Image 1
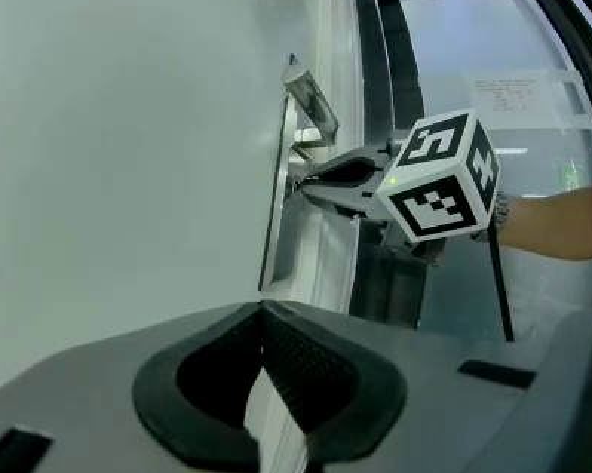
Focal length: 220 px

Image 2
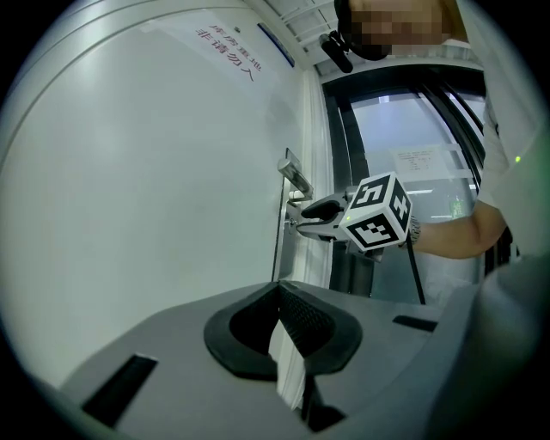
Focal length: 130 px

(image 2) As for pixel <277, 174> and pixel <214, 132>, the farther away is pixel <277, 174>.
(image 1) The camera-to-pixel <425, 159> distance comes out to 0.145 meters.
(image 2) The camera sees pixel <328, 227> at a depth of 0.212 meters.
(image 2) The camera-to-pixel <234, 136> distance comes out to 0.190 meters.
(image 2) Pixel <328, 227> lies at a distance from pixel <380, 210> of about 0.101 meters.
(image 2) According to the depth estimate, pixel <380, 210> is 0.116 meters from the camera.
